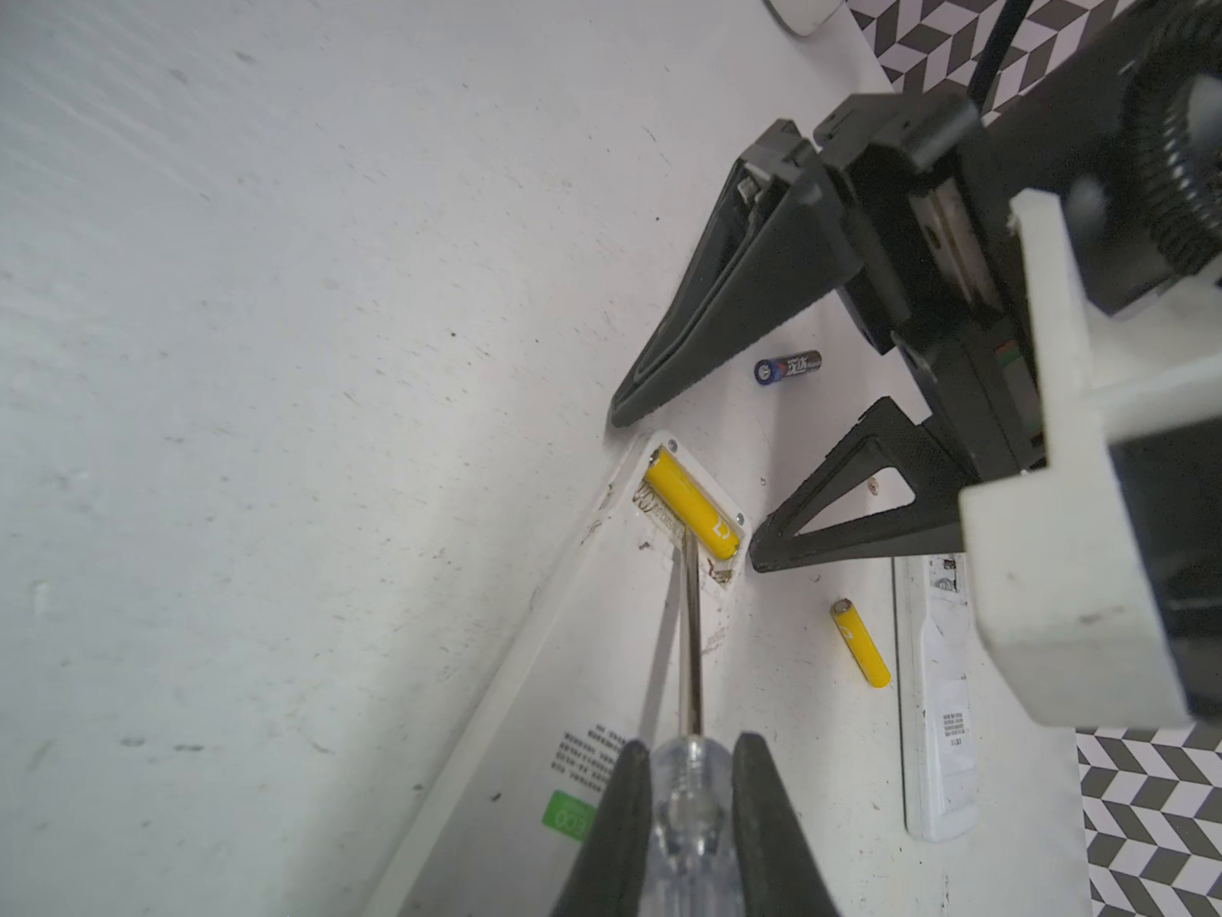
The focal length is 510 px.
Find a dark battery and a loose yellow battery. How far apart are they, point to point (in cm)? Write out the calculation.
Dark battery: pixel (787, 367), depth ≈ 22.6 cm
Loose yellow battery: pixel (861, 643), depth ≈ 22.5 cm
Offset across the image ≈ 11.7 cm
Depth offset = 22.6 - 22.5 = 0.1 cm
Straight-line distance = √(offset across the image² + depth offset²) = √(11.7² + 0.1²) = 11.7 cm
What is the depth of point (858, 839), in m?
0.212
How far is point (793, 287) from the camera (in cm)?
11.0
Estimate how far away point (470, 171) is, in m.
0.145
